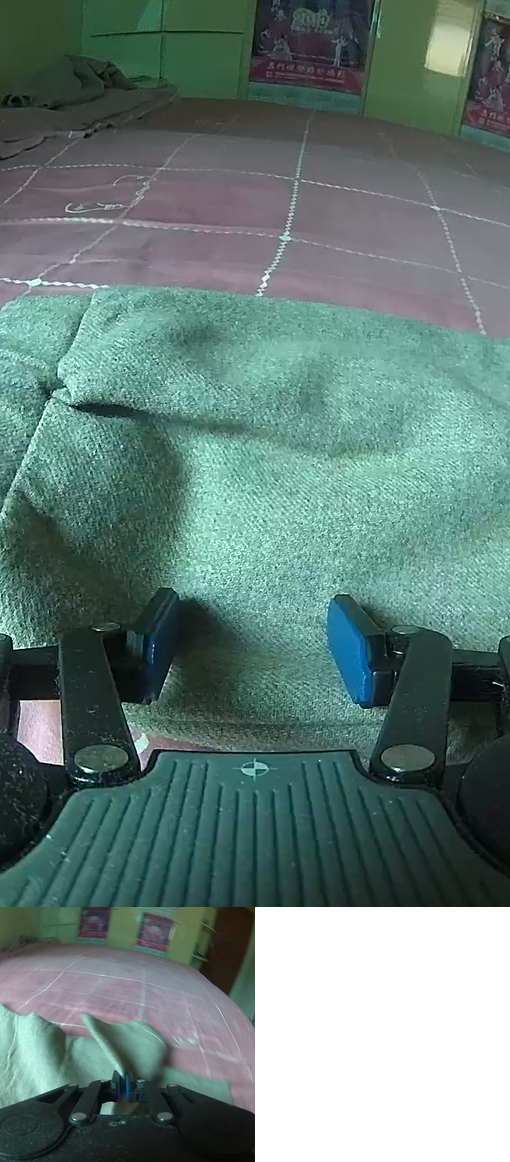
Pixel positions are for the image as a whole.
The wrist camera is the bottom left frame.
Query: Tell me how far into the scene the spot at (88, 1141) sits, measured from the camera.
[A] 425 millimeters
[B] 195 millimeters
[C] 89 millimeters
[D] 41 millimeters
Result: [D]
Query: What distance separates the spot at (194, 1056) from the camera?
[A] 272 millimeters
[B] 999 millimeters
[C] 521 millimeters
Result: [A]
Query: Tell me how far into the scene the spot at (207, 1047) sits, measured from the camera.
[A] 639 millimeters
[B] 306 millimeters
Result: [B]
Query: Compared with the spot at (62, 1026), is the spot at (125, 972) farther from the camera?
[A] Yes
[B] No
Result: [A]
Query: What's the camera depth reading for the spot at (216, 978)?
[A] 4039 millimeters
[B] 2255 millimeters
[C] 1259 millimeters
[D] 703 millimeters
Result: [B]
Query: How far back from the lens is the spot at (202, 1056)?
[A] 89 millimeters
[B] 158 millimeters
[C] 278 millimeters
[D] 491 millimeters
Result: [C]
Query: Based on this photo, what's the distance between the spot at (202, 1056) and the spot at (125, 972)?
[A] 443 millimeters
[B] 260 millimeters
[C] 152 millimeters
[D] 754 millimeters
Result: [A]
